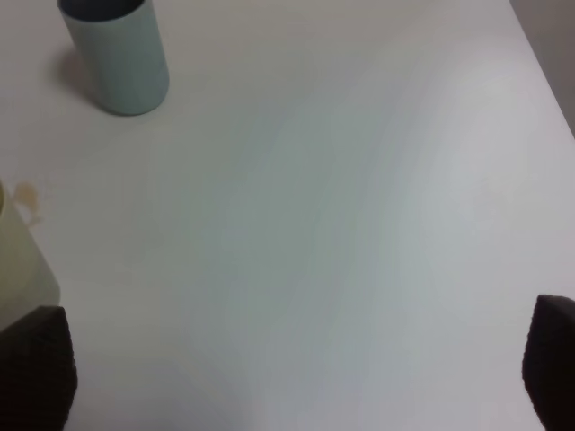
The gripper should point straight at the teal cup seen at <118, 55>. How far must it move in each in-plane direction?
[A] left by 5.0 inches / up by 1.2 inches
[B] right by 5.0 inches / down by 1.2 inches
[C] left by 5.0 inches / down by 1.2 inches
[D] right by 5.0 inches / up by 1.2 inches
A
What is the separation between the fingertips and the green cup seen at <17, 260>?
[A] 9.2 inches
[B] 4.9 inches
A
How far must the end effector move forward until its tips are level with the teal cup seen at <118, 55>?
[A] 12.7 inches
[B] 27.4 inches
A
